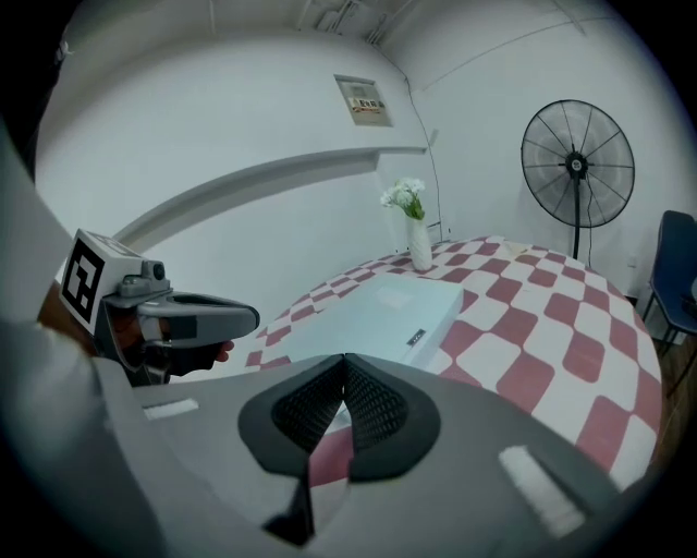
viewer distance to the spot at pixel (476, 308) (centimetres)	28.7
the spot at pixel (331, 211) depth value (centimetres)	118.5
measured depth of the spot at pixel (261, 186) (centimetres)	95.1
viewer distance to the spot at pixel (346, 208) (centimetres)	123.5
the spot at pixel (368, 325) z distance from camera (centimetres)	28.5
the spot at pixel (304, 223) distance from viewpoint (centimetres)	111.3
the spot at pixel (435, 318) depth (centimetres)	24.2
